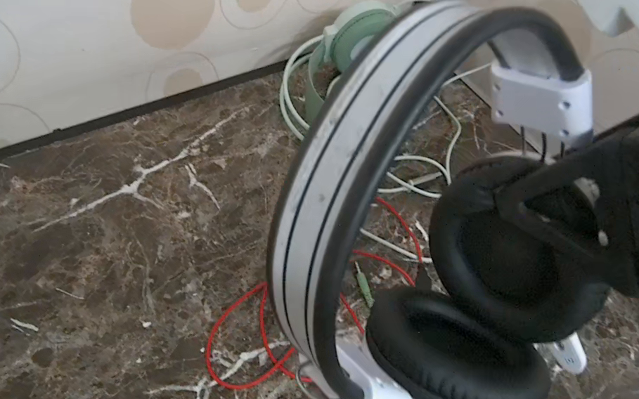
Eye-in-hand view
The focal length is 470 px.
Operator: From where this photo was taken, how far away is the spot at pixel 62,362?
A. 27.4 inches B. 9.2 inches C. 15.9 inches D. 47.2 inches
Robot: C
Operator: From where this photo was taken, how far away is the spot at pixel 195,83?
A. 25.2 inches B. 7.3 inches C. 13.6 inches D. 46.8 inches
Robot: A
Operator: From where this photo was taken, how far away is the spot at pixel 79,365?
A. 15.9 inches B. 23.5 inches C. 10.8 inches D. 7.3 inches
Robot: A
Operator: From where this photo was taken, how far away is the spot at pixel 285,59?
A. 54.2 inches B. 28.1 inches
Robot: B
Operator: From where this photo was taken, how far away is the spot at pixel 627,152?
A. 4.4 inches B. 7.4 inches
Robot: B
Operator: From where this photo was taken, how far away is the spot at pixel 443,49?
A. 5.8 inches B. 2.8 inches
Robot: A
